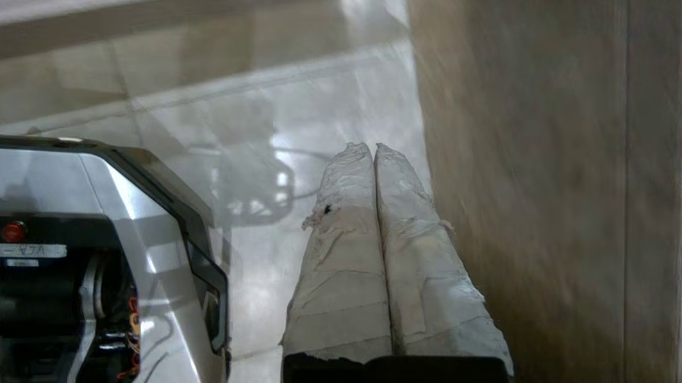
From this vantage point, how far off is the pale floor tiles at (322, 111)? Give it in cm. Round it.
Approx. 87 cm.
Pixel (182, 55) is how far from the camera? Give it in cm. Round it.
Approx. 78 cm.
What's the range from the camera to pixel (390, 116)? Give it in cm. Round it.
Approx. 90 cm.
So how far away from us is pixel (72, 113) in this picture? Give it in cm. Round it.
Approx. 77 cm.
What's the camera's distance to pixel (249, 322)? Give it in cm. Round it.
Approx. 95 cm.
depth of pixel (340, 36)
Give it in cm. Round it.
Approx. 83 cm.
